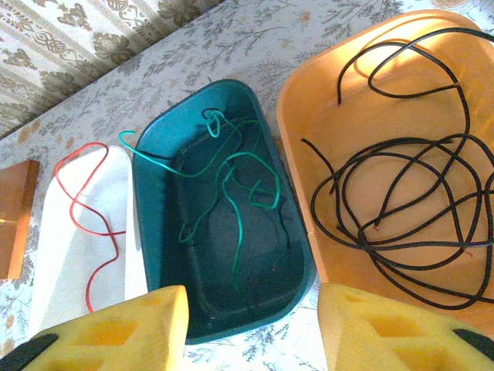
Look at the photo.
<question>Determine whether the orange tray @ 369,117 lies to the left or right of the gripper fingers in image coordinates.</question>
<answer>Right.</answer>
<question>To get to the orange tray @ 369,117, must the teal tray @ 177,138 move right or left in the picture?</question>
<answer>Right.</answer>
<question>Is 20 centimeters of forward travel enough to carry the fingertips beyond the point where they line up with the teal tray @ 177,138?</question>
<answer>Nope.</answer>
